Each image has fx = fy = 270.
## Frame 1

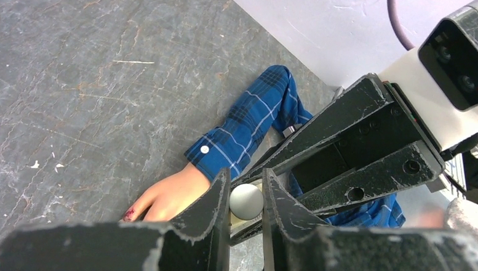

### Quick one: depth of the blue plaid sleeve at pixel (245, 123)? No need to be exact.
roughly 48 centimetres

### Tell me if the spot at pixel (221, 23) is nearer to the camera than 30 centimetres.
no

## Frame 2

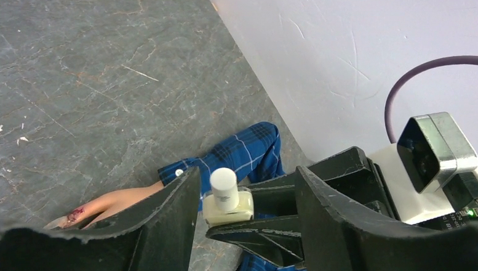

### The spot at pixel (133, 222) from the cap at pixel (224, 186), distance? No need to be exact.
roughly 9 centimetres

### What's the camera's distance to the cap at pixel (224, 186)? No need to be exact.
roughly 16 centimetres

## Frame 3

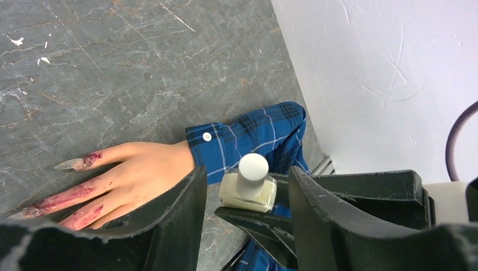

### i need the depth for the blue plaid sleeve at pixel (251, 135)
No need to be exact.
roughly 44 centimetres

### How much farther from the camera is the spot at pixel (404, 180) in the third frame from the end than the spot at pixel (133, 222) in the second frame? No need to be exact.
6 centimetres

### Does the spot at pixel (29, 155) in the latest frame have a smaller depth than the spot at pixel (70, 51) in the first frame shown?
yes

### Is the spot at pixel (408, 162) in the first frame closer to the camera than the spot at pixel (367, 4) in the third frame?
yes

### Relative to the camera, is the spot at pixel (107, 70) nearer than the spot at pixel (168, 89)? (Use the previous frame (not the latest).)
yes

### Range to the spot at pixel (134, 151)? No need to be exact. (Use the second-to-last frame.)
roughly 43 centimetres

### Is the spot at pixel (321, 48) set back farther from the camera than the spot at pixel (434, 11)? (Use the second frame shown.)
yes

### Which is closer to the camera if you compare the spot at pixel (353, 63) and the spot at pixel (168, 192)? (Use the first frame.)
the spot at pixel (168, 192)

